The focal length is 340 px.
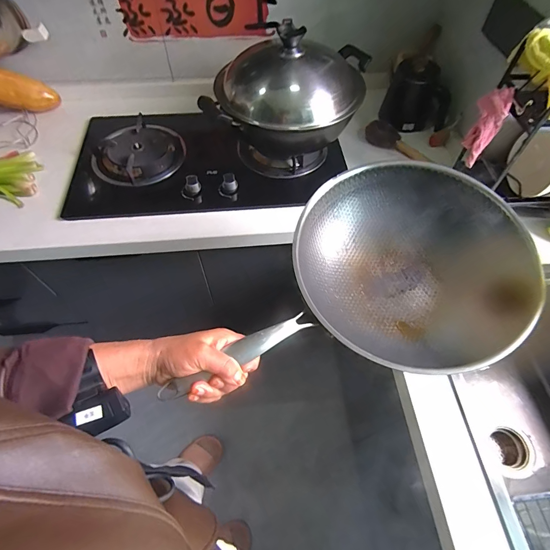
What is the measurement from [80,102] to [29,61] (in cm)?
15.4

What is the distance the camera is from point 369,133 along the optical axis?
0.988 metres

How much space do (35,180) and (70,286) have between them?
0.997 feet

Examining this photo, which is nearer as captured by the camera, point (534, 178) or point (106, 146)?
point (534, 178)

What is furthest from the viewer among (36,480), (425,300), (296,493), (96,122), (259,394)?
(259,394)

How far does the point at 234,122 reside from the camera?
2.379ft

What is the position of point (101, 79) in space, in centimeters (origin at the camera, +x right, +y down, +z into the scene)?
(-53.7, -60.5, 105.6)

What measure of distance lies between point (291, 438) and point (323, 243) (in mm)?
960

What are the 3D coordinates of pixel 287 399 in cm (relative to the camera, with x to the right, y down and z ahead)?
(4.7, 47.9, 130.8)

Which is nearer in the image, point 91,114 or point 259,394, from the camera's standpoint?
point 91,114

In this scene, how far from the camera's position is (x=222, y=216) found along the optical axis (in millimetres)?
827

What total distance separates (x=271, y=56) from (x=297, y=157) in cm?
23.4

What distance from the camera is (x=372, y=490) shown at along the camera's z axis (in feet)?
3.589

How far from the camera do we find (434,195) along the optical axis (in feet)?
1.743

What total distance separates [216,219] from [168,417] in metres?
0.881

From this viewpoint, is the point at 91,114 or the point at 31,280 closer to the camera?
the point at 31,280

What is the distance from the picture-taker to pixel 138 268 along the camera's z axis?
102.4cm

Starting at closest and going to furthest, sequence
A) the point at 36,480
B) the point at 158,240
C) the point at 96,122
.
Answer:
the point at 36,480
the point at 158,240
the point at 96,122

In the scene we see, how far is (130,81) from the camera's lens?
1073mm

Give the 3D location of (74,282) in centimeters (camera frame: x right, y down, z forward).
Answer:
(-58.7, 2.2, 99.7)

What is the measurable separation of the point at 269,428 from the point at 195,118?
1109 millimetres

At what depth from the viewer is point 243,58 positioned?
0.794 meters

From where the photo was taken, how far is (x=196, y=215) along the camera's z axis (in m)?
0.831
